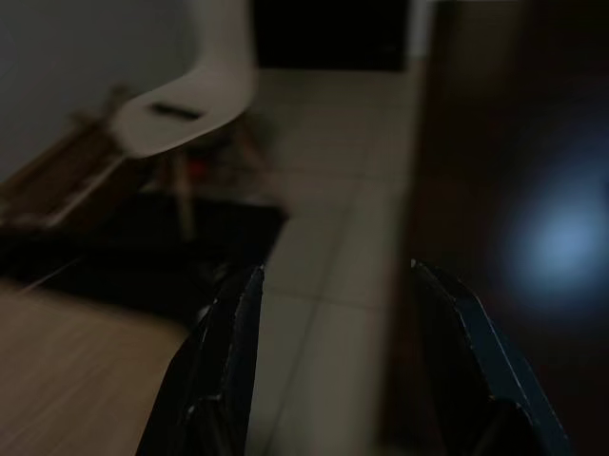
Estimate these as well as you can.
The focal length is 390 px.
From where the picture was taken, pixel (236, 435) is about 2.8 in away.
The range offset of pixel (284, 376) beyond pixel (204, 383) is 31.1 in.
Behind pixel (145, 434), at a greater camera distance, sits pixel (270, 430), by 29.0 in.
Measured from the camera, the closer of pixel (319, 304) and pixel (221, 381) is pixel (221, 381).
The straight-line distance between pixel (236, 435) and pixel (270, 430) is 32.6 in.
